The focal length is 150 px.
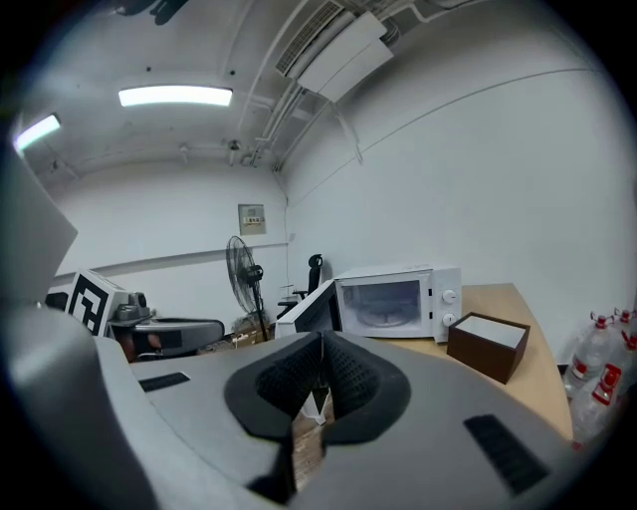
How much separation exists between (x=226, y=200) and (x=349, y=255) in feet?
7.745

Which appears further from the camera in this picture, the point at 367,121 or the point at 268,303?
the point at 268,303

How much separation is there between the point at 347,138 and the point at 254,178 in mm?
2001

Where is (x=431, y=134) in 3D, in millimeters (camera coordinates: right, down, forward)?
(955, -1045, 916)

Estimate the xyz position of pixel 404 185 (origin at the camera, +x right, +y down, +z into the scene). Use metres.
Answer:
(0.771, -0.646, 1.215)

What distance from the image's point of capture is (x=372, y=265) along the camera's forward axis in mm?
1606

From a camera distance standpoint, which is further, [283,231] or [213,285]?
[283,231]

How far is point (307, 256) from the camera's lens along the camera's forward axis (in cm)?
256.5

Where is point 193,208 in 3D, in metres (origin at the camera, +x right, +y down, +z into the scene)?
(-2.176, -0.806, 2.065)

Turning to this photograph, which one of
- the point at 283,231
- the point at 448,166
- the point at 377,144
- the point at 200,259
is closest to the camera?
the point at 448,166

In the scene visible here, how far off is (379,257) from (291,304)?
4.045ft

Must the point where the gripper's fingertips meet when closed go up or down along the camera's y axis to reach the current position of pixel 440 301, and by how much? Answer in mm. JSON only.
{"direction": "down", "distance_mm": 92}

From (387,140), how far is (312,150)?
136.1cm

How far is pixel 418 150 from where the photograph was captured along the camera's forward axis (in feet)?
3.424

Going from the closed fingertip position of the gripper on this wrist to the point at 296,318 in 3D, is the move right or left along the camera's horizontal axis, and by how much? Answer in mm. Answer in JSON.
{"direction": "left", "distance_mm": 38}

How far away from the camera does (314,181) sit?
7.347 ft

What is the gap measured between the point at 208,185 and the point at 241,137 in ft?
3.351

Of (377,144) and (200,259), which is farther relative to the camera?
(200,259)

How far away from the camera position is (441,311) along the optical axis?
39.5 centimetres

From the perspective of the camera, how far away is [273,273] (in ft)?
9.169

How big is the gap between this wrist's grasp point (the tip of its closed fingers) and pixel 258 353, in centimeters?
4.5

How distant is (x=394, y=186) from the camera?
1294 mm

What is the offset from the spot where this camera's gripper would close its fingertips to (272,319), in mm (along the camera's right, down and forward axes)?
(-924, 1160, 2578)

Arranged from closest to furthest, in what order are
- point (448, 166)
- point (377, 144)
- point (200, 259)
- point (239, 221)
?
point (448, 166), point (377, 144), point (200, 259), point (239, 221)

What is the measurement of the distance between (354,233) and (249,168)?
252.4 centimetres

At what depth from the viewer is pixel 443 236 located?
3.341ft

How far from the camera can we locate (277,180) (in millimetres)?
2942
